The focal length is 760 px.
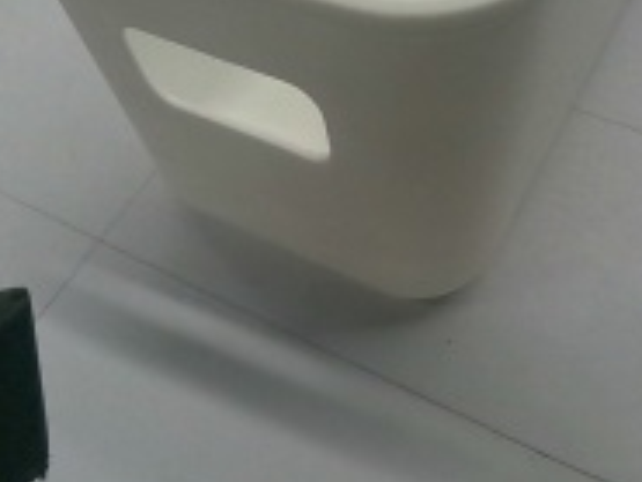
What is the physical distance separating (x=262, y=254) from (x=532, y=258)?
68 millimetres

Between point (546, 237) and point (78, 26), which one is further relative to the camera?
point (546, 237)

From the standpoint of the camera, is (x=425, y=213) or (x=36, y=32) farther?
(x=36, y=32)

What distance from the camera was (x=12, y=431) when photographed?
81mm

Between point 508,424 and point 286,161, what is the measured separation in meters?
0.077

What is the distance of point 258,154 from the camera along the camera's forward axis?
14.7cm

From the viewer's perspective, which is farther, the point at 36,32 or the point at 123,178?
the point at 36,32

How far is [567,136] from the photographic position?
0.205 metres

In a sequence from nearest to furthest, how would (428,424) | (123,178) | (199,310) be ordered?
1. (428,424)
2. (199,310)
3. (123,178)

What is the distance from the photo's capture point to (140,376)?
0.181 m

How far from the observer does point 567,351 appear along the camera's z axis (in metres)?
0.173

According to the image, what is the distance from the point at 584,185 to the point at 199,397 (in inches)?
4.41

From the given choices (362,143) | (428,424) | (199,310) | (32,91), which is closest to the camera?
(362,143)

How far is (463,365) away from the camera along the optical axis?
17.4 cm

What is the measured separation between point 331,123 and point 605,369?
93 millimetres

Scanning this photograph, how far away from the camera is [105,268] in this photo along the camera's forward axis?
0.198 m

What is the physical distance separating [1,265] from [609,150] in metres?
0.165

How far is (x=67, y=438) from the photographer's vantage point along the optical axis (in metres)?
0.174

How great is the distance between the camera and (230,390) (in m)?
0.176

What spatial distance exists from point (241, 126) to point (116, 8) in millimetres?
30

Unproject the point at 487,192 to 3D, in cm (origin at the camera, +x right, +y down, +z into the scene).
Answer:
(3.1, -0.9, 14.0)

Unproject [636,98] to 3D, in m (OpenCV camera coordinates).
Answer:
(0.088, -0.040, 0.210)

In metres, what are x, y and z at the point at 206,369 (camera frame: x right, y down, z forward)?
(-0.027, 0.031, 0.180)
